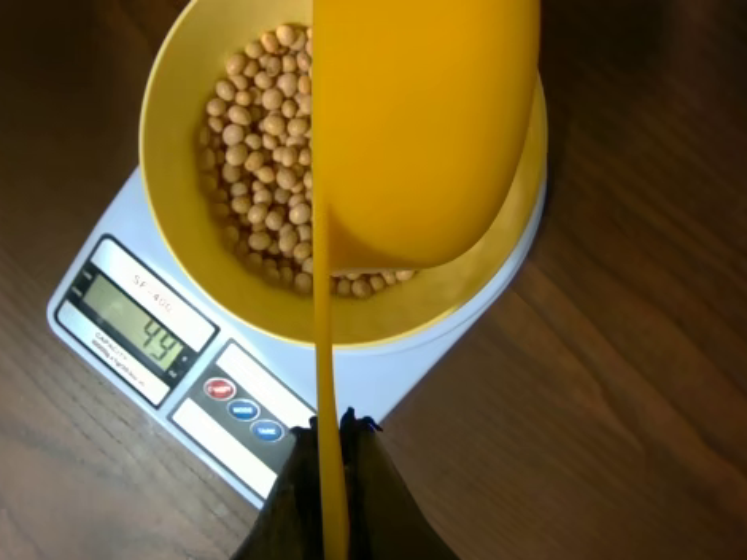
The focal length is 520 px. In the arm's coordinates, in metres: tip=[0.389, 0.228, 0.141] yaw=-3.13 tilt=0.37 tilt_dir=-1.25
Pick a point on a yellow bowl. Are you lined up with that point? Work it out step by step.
Yellow bowl: at (363, 326)
Going straight down, the gripper lands at: (356, 344)
Gap right in the picture: about 0.004 m
Gap up in the picture: about 0.016 m
Picture right, in the arm's axes = (cos(yaw), sin(yaw)) = (cos(-3.13), sin(-3.13)) = (-1.000, -0.012)
Picture up, in the arm's axes = (-sin(yaw), cos(yaw)) = (0.012, -1.000)
Move = gap right * picture right + gap up * picture up = 0.004 * (-1.000, -0.012) + 0.016 * (0.012, -1.000) = (-0.004, -0.016) m
Goal = tip + move = (0.389, 0.228) + (-0.004, -0.016) = (0.385, 0.212) m
Distance to move = sqrt((-0.004)^2 + (-0.016)^2) = 0.016 m
Lined up (within 0.02 m)? 0.016 < 0.02, so yes
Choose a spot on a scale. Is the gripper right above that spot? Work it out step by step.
Scale: at (215, 376)
Going straight down, the gripper lands at: (356, 344)
Gap right in the picture: about -0.064 m
Gap up in the picture: about -0.018 m
Picture right, in the arm's axes = (cos(yaw), sin(yaw)) = (cos(-3.13), sin(-3.13)) = (-1.000, -0.012)
Picture up, in the arm's axes = (-sin(yaw), cos(yaw)) = (0.012, -1.000)
Move = gap right * picture right + gap up * picture up = -0.064 * (-1.000, -0.012) + (-0.018) * (0.012, -1.000) = (0.064, 0.019) m
Goal = tip + move = (0.389, 0.228) + (0.064, 0.019) = (0.453, 0.247) m
Distance to move = sqrt(0.064^2 + 0.019^2) = 0.067 m
Lined up (within 0.02 m)? 0.067 >= 0.02, so no
